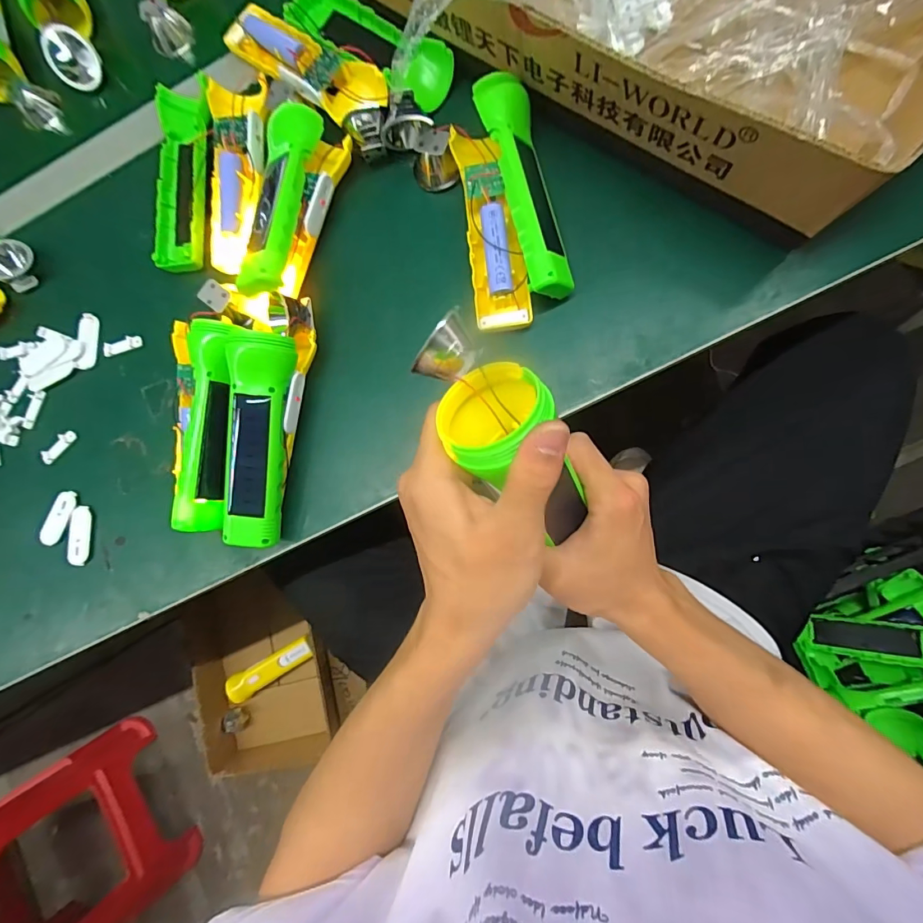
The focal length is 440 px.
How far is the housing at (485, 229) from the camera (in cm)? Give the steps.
Edge pixels: (475, 138), (505, 330)
Real size ~ 15.1 cm
Size in the image = sqrt((505 - 475)**2 + (330 - 138)**2) = 194 px
Distance = focal length * real size / size in the image = 440 * 15.1 / 194 = 34.2 cm
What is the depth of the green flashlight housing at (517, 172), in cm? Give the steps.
Edge pixels: (492, 72), (561, 299)
Real size ~ 17.9 cm
Size in the image = sqrt((561 - 492)**2 + (299 - 72)**2) = 237 px
Distance = focal length * real size / size in the image = 440 * 17.9 / 237 = 33.2 cm
